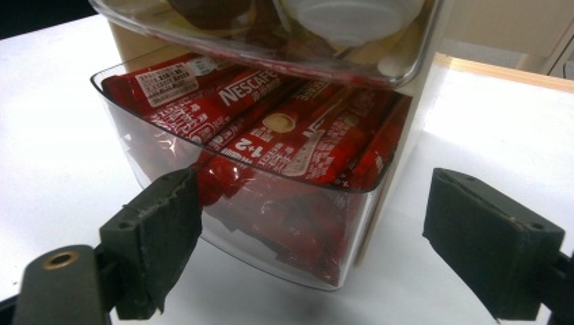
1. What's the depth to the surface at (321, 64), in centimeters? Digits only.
7.8
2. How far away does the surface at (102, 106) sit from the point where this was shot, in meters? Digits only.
0.253
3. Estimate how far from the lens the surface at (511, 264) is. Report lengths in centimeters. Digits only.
6.6
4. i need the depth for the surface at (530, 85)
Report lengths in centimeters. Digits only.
29.5
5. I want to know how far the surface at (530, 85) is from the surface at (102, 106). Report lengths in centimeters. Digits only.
41.0
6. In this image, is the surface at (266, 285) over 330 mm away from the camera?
no
